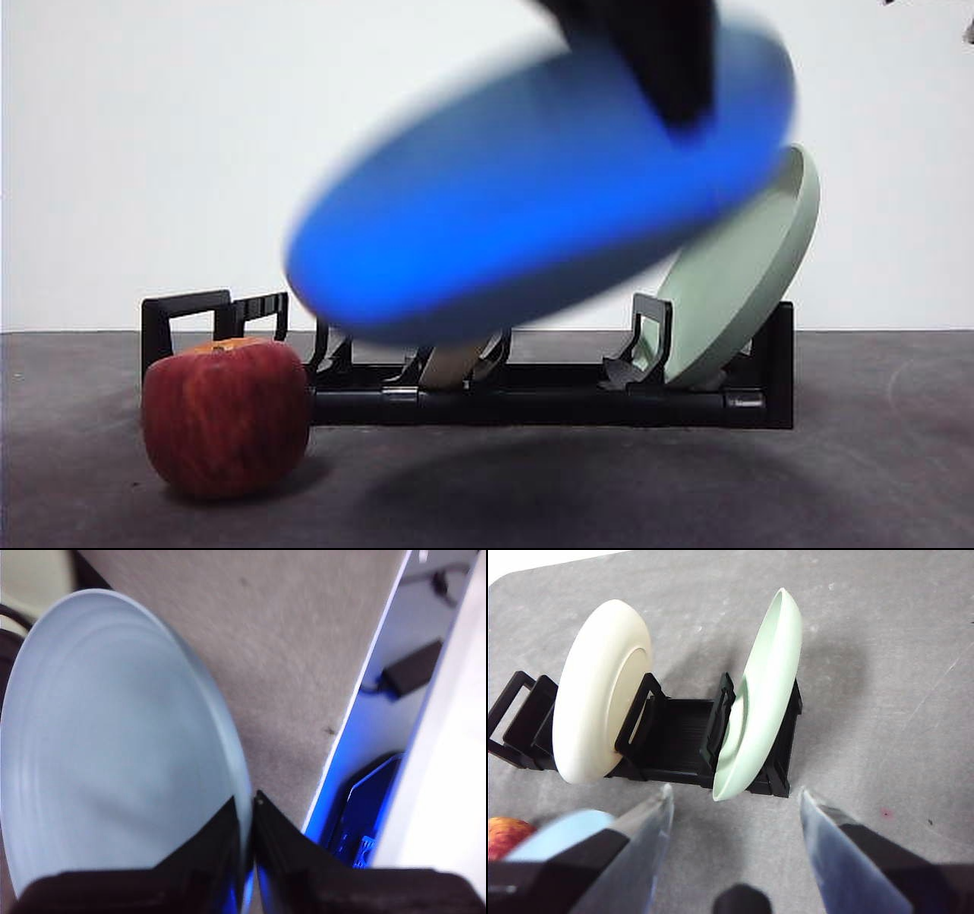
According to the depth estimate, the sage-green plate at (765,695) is 22.6 centimetres from the camera.
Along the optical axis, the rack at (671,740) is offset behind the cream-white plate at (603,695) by 13.8 centimetres.
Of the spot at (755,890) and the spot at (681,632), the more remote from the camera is the spot at (681,632).
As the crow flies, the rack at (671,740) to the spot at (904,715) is 27.2 centimetres.
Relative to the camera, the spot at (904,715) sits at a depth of 36.7 centimetres.
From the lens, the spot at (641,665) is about 38.1 centimetres away.
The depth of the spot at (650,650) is 39.7 centimetres.
